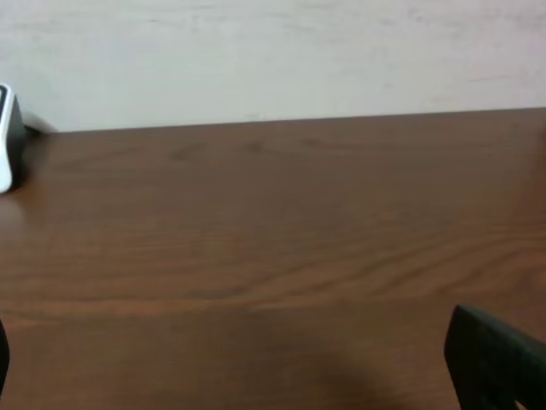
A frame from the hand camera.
I want the one farther from the camera, the point at (452, 103) or the point at (248, 174).
point at (452, 103)
Which object, the point at (366, 166) or the point at (499, 327), has more distance to the camera?
point at (366, 166)
What's the depth of the point at (508, 27) in this frame (millimeters)?
595
Compute the depth of the point at (459, 236) in camera coordinates. Measure in millimeters.
410
Please compute the straight-line distance between the point at (452, 103) and the point at (459, 236). Measure in millimeters.
300
Estimate how far from the lens the point at (325, 402) is. Measure in millimeters.
266
